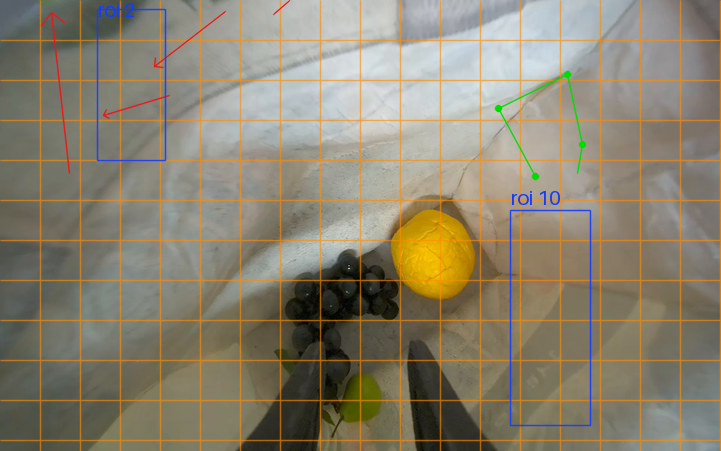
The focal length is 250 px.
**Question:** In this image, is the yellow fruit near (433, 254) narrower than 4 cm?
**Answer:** no

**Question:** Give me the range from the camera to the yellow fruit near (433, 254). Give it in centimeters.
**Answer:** 20.1 cm from the camera.

